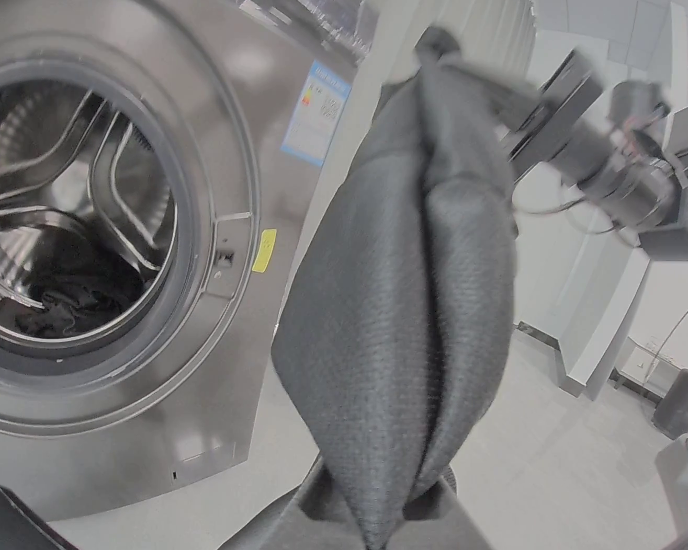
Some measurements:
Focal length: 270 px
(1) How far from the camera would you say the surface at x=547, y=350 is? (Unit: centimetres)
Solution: roughly 193 centimetres
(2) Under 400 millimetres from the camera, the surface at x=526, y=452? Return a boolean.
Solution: false
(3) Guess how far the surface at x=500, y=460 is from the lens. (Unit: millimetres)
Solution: roughly 675 millimetres
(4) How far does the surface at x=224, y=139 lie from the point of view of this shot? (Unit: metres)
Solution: roughly 0.24 metres
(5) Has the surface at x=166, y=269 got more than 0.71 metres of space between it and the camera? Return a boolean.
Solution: false
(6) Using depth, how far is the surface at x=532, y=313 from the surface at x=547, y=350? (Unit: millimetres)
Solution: roughly 353 millimetres
